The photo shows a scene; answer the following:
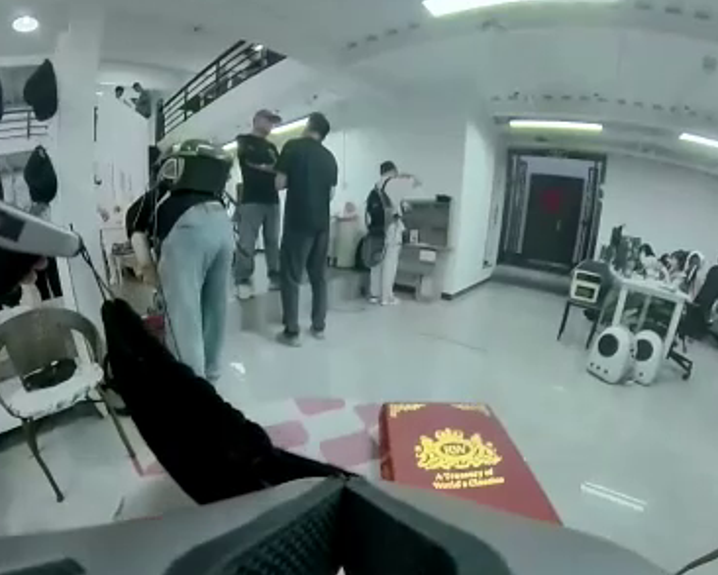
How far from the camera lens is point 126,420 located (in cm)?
120.9

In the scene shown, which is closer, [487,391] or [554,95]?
[487,391]

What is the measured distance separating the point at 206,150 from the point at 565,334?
137.28 inches

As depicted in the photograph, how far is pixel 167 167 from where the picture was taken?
122.1 cm

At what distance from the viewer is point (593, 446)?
1.17 metres

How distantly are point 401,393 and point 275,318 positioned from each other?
169.1 cm

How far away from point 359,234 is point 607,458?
154.63 inches

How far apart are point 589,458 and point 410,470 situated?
148.7cm

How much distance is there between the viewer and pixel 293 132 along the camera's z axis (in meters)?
4.69

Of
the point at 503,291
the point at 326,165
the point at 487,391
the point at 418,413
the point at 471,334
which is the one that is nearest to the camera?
the point at 418,413

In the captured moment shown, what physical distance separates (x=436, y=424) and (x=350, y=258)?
161.75 inches

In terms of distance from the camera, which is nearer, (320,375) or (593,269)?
(320,375)

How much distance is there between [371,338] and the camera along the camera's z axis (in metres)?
2.53

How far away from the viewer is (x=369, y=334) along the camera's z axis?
2608 mm

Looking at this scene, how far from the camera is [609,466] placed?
1.02 m

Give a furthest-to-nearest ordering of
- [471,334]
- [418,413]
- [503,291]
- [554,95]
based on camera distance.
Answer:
[503,291] → [554,95] → [471,334] → [418,413]

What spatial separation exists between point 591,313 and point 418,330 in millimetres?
2701

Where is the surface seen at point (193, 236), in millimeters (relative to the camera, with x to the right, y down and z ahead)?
(-755, -252, 1255)

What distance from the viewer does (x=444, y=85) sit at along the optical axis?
3.49 meters

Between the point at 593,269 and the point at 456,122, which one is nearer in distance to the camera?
the point at 593,269

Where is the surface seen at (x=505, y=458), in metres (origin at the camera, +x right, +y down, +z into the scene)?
(0.186, 0.208, 0.307)

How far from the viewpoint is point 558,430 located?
131.9 centimetres

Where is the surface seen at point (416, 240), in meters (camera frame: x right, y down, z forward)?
(0.783, -0.648, 3.999)
